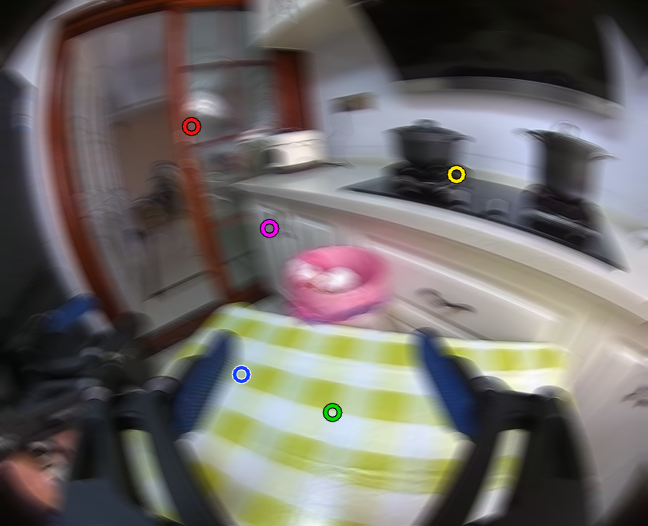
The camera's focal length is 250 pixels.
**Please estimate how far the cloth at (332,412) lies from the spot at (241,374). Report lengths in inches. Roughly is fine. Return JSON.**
{"estimate_in": 8}

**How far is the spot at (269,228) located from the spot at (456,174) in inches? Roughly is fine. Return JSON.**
{"estimate_in": 35}

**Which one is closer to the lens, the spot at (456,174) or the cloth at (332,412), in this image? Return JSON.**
{"estimate": "cloth at (332,412)"}

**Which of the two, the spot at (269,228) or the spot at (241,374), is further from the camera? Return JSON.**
{"estimate": "spot at (269,228)"}

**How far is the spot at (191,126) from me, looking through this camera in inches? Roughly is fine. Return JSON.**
{"estimate_in": 43}

